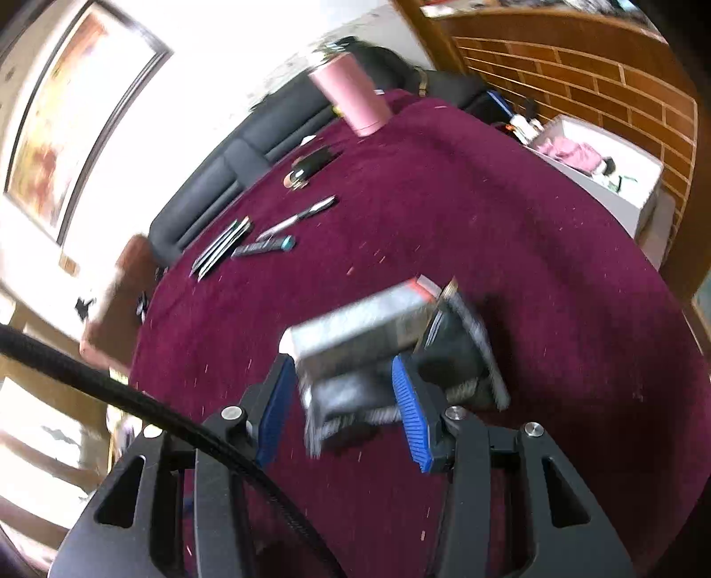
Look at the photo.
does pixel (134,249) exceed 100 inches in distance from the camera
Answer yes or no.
no

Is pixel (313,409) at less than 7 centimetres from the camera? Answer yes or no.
no

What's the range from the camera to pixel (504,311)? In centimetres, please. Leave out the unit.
14.9

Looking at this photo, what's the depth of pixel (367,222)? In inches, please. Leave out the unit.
10.7

